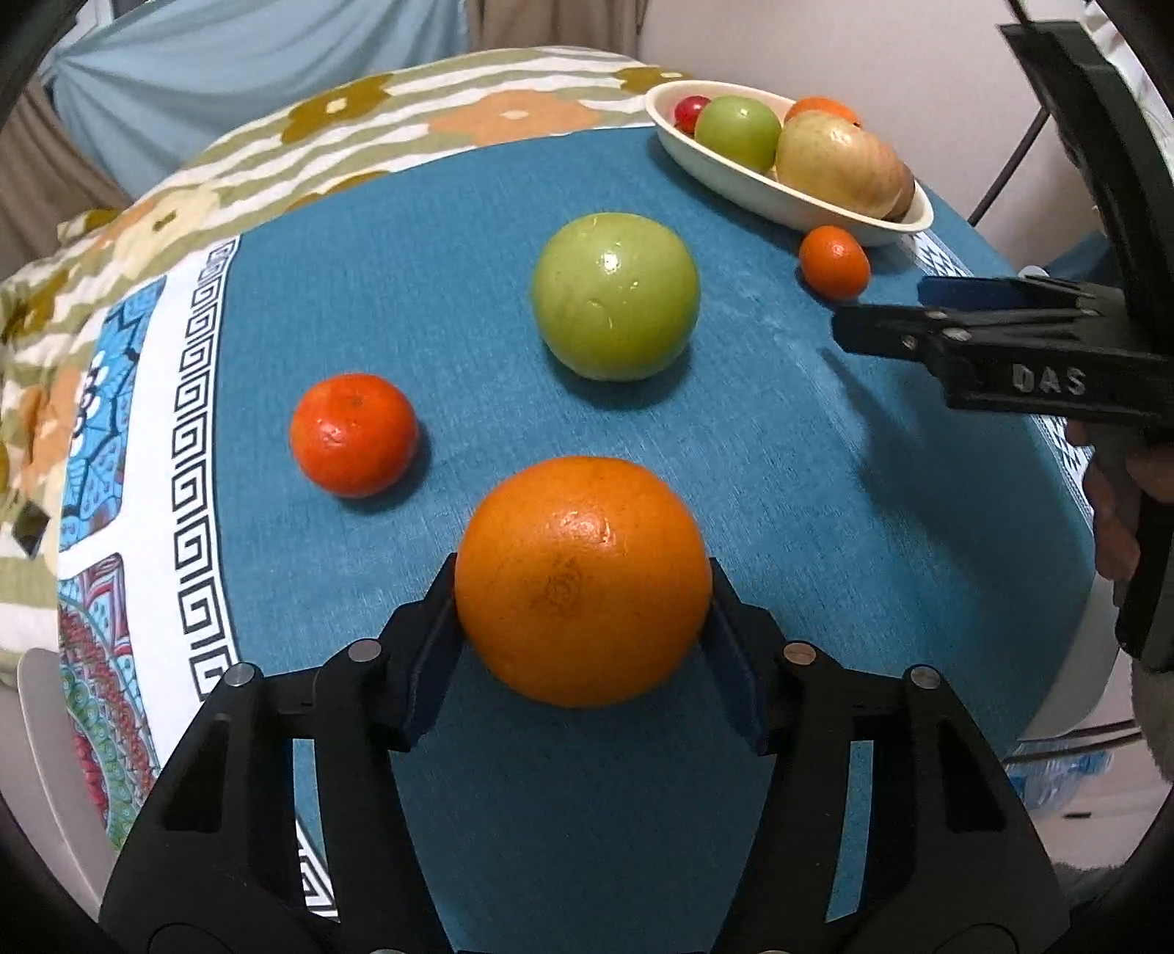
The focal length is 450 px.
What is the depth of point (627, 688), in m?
0.08
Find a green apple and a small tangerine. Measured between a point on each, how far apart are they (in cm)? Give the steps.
Green apple: at (614, 298), depth ≈ 12.1 cm
Small tangerine: at (354, 434), depth ≈ 11.3 cm
Gap across the image ≈ 8.1 cm
Depth gap = 12.1 - 11.3 = 0.8 cm
Straight-line distance = √(gap across the image² + depth gap²) = √(8.1² + 0.8²) = 8.1 cm
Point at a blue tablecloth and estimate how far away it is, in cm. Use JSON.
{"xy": [441, 220], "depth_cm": 20.0}
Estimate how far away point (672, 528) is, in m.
0.09
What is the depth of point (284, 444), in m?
0.14
